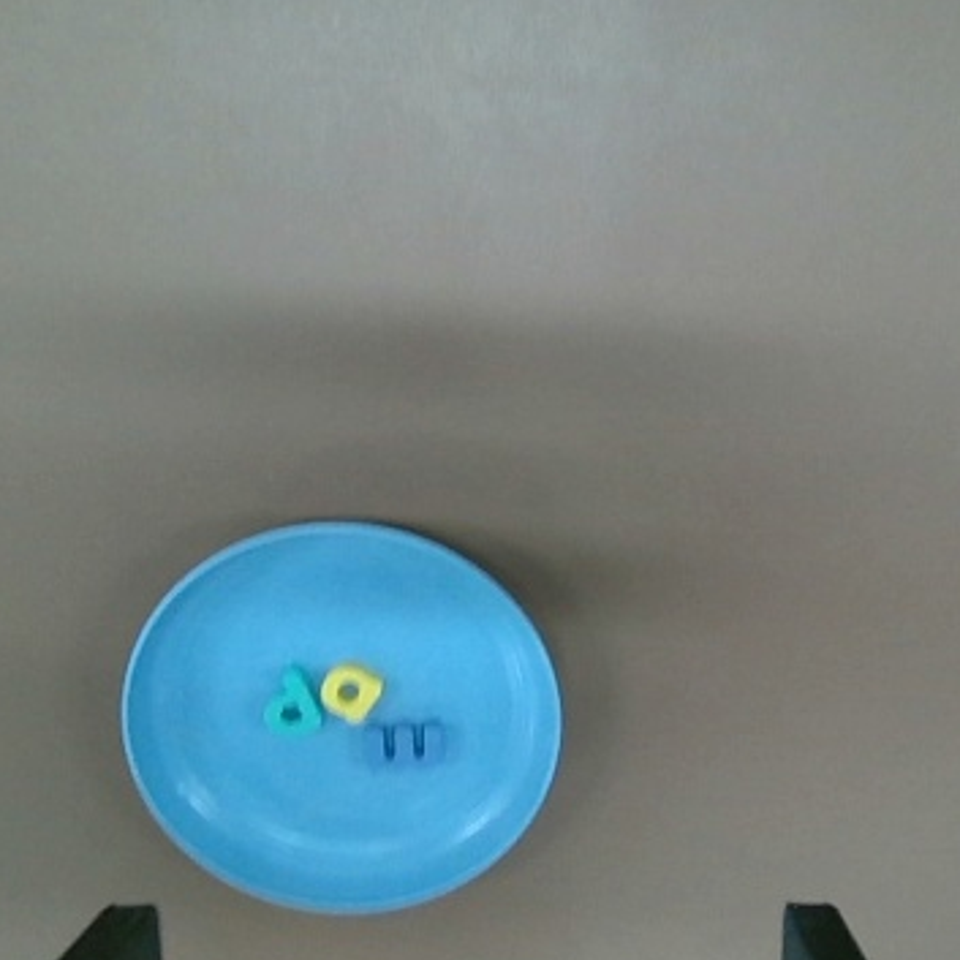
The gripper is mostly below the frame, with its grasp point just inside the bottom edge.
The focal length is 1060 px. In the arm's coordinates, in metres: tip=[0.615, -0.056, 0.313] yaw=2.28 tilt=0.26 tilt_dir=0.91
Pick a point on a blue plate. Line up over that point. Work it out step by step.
Blue plate: pixel (311, 809)
Where the gripper would land: (476, 424)
Error right in the image ≈ -0.087 m
Error up in the image ≈ -0.186 m
Image right, in the arm's axes = (cos(yaw), sin(yaw)) = (cos(2.28), sin(2.28)) = (-0.651, 0.759)
Image up, in the arm's axes = (-sin(yaw), cos(yaw)) = (-0.759, -0.651)
Move = error right × image right + error up × image up = -0.087 × (-0.651, 0.759) + (-0.186) × (-0.759, -0.651) = (0.198, 0.055) m
Target = tip + move = (0.615, -0.056) + (0.198, 0.055) = (0.813, -0.001) m
Distance to move = √(0.198² + 0.055²) = 0.205 m
Lined up already (within 0.02 m)? 0.205 ≥ 0.02, so no
